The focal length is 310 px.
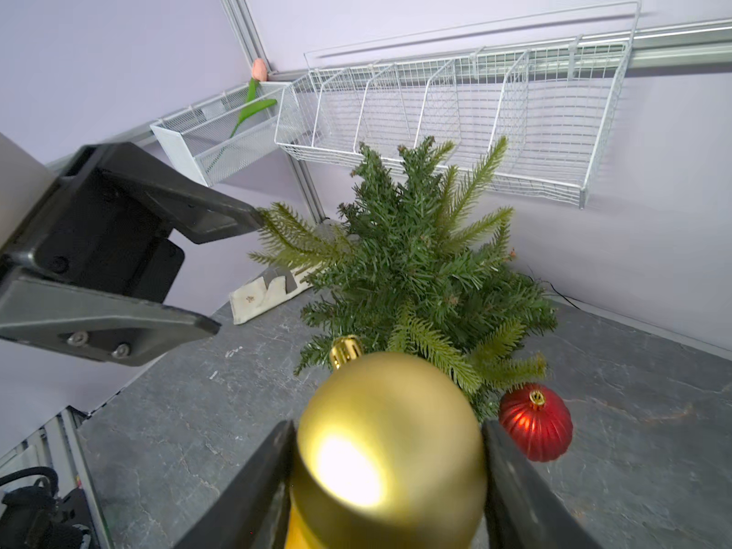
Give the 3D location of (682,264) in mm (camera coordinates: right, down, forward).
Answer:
(448, -13, 408)

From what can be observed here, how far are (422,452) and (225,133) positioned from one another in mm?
803

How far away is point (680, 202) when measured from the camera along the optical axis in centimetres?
36.9

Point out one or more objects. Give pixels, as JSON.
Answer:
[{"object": "branch", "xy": [294, 241]}]

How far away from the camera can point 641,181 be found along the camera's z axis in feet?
1.261

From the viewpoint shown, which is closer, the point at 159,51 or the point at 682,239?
the point at 682,239

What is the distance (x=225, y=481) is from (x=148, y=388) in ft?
2.489

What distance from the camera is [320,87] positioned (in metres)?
0.644

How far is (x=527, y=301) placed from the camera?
261 mm

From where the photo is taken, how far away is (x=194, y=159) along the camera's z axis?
0.597 metres

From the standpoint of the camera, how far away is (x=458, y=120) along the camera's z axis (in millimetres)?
494

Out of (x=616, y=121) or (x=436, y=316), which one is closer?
(x=436, y=316)

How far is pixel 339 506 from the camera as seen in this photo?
0.070 m

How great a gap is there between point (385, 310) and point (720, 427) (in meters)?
0.474

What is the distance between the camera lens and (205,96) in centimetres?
71.5

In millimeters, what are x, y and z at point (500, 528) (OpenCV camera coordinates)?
(32, 55, 72)

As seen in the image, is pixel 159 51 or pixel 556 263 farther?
pixel 159 51

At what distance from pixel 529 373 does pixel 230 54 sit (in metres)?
0.868
